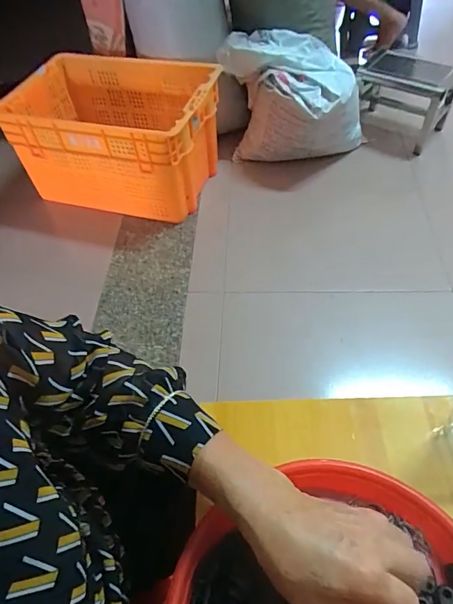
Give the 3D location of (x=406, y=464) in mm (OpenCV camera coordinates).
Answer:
(156, 141, 357)

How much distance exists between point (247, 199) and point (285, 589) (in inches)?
62.06

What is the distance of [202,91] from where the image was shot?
3.973 ft

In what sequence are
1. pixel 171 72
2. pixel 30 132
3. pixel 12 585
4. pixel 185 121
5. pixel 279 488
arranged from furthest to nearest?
pixel 171 72 > pixel 30 132 > pixel 185 121 > pixel 279 488 > pixel 12 585

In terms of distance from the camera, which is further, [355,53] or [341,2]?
[355,53]

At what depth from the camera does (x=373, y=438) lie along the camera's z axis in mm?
372

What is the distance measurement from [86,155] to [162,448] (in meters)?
1.20

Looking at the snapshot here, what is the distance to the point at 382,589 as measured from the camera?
0.24m

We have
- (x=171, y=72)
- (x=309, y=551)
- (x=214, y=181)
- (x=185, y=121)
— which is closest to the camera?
(x=309, y=551)

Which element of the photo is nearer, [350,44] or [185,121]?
[185,121]

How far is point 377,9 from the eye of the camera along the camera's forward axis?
1927 mm

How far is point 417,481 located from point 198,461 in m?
0.19

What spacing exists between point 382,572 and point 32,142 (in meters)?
1.45

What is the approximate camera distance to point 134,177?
128.8 cm

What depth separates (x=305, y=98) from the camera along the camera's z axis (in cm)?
130.5

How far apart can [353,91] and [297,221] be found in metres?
0.50

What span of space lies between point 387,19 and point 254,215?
1.12 metres

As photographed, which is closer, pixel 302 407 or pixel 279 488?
pixel 279 488

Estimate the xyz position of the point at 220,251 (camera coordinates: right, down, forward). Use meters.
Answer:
(-0.027, -0.226, 1.902)

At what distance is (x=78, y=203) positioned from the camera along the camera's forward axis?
57.72 inches

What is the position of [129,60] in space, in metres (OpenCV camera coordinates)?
(-0.330, -0.822, 1.472)

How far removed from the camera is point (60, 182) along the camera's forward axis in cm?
143.0

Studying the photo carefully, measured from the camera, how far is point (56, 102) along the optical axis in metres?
1.51
